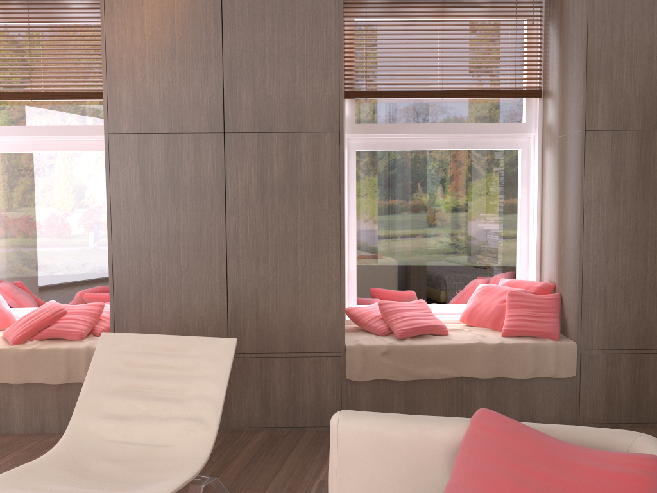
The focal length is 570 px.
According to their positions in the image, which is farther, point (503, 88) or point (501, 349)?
point (503, 88)

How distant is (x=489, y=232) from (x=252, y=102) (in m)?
1.94

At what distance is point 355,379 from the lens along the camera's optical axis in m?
3.43

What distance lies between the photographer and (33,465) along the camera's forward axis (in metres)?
2.25

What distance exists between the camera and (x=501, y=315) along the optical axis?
3722mm

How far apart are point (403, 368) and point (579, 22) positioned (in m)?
2.31

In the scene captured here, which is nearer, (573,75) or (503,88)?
(573,75)

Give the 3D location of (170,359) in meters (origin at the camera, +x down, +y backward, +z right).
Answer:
(0.52, -2.62, -0.73)

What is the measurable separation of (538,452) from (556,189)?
2708 mm

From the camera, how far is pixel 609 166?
3382 mm

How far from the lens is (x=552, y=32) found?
3782 mm

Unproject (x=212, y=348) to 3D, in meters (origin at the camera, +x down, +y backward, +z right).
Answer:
(0.47, -2.60, -0.53)

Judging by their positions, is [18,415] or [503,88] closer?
[18,415]

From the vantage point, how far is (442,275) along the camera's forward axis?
414cm

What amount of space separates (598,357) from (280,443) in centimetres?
198

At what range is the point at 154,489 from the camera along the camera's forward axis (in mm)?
2067

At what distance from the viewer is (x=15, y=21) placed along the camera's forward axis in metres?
3.86

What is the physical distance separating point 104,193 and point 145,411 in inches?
80.9

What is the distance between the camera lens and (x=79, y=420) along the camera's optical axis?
8.28ft

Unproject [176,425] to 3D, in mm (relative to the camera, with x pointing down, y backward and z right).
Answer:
(768, -2446, -655)

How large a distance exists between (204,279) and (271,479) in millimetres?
1202
